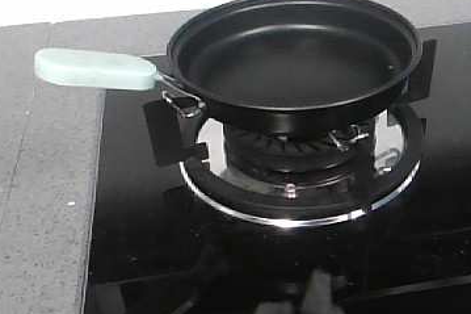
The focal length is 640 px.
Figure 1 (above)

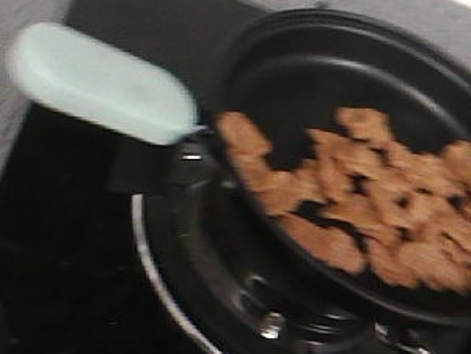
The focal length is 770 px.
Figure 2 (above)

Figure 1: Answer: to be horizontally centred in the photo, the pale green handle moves right.
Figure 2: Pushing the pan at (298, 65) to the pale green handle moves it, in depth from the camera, closer
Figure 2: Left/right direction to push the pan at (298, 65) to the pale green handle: left.
